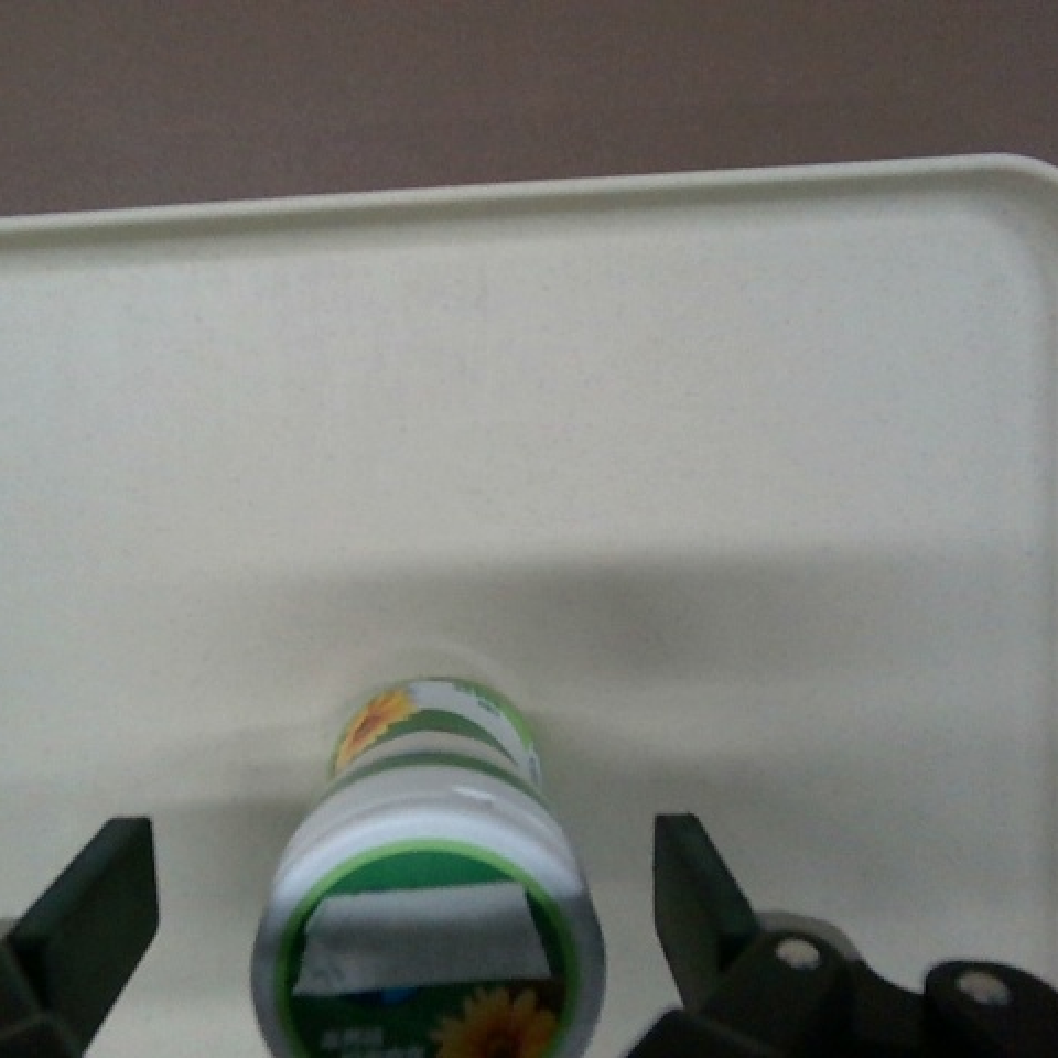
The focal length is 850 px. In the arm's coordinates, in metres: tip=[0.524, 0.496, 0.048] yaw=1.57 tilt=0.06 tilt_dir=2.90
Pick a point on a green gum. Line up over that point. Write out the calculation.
Green gum: at (426, 915)
Where the gripper would land: (408, 821)
Gap right in the image ≈ 0.005 m
Gap up in the image ≈ -0.001 m
Image right, in the arm's axes = (cos(yaw), sin(yaw)) = (cos(1.57), sin(1.57)) = (0.001, 1.000)
Image up, in the arm's axes = (-sin(yaw), cos(yaw)) = (-1.000, 0.001)
Move = gap right · image right + gap up · image up = 0.005 · (0.001, 1.000) + (-0.001) · (-1.000, 0.001) = (0.001, 0.005) m
New position = tip + move = (0.524, 0.496) + (0.001, 0.005) = (0.525, 0.501) m
Distance to move = √(0.001² + 0.005²) = 0.005 m
Already lined up (within 0.02 m)? 0.005 < 0.02, so yes
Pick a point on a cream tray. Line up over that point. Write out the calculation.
Cream tray: at (408, 397)
Where the gripper would land: (408, 821)
Gap right in the image ≈ -0.001 m
Gap up in the image ≈ 0.081 m
Image right, in the arm's axes = (cos(yaw), sin(yaw)) = (cos(1.57), sin(1.57)) = (0.001, 1.000)
Image up, in the arm's axes = (-sin(yaw), cos(yaw)) = (-1.000, 0.001)
Move = gap right · image right + gap up · image up = -0.001 · (0.001, 1.000) + 0.081 · (-1.000, 0.001) = (-0.081, -0.001) m
New position = tip + move = (0.524, 0.496) + (-0.081, -0.001) = (0.443, 0.495) m
Distance to move = √((-0.081)² + (-0.001)²) = 0.081 m
Already lined up (within 0.02 m)? 0.081 ≥ 0.02, so no
